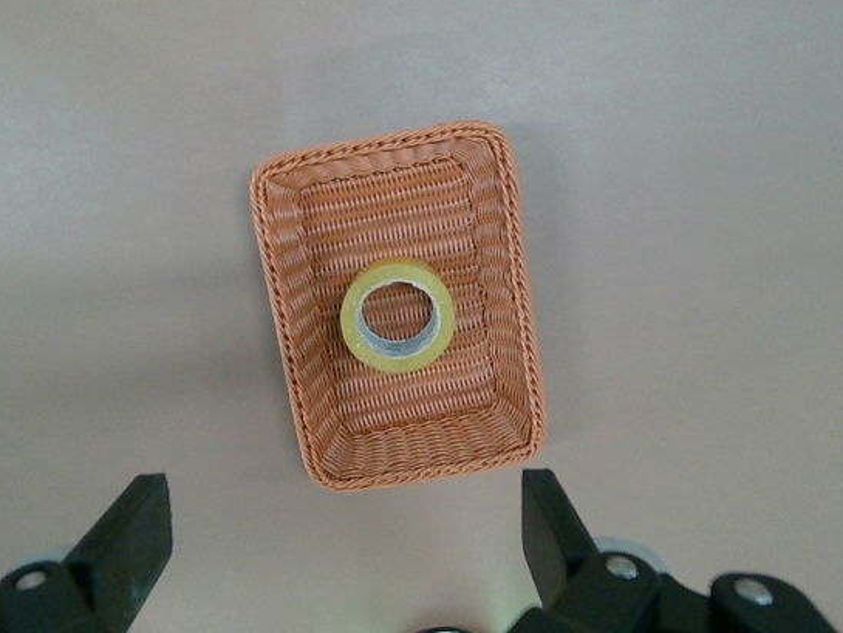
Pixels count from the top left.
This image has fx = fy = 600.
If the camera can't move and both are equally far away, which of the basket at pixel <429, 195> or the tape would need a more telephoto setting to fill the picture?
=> The tape
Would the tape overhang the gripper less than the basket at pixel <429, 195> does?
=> Yes
